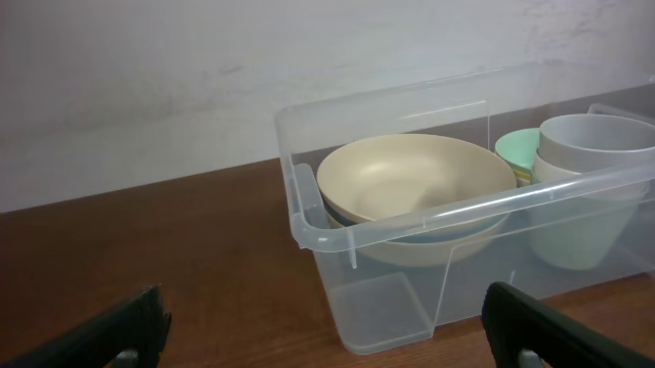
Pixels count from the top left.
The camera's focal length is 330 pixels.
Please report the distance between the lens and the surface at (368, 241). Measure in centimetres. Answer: 18.3 centimetres
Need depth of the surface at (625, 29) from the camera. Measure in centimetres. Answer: 62.9 centimetres
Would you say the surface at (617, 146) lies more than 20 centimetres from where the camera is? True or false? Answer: True
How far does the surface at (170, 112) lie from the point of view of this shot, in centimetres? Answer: 56.3 centimetres
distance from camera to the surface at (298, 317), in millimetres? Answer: 301 millimetres
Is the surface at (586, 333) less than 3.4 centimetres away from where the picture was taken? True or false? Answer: False
